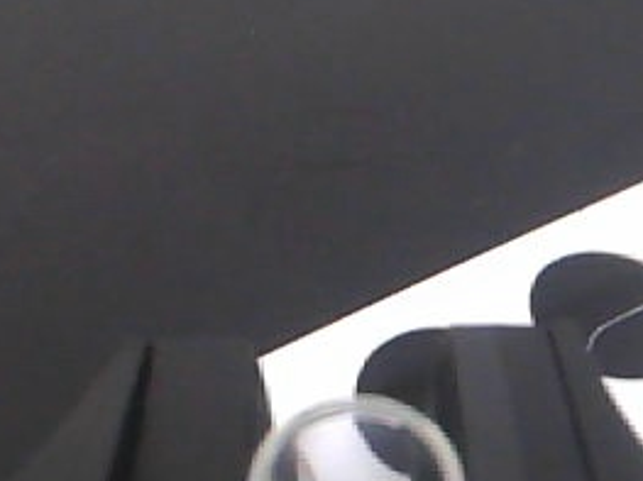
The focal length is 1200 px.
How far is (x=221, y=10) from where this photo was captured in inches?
15.10

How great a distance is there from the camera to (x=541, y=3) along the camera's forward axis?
39.0 centimetres

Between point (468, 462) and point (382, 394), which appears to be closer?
point (468, 462)

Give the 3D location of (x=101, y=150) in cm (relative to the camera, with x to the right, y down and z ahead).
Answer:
(-6.1, -2.5, 33.6)

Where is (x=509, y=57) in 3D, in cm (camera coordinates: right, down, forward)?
(5.8, -5.7, 36.9)

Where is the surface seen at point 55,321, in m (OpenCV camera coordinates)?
(-0.064, 0.019, 0.294)

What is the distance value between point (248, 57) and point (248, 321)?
0.10 m

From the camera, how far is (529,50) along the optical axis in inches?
14.61

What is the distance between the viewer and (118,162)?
0.33 metres

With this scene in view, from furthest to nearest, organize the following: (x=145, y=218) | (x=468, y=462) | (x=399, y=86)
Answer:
(x=399, y=86) > (x=145, y=218) > (x=468, y=462)

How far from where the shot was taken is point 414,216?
32.0 cm

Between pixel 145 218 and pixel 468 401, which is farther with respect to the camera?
pixel 145 218

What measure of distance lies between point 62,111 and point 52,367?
9.2cm

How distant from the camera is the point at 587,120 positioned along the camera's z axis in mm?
348

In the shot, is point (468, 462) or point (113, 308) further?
point (113, 308)

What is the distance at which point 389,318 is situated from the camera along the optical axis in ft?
0.56

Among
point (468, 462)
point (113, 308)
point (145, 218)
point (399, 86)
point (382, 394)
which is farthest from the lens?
point (399, 86)

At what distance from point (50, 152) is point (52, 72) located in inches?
1.44

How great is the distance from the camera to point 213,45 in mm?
371

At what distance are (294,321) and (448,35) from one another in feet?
0.41

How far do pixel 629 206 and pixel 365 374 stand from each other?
0.178 ft

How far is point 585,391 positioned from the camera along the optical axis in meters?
0.10
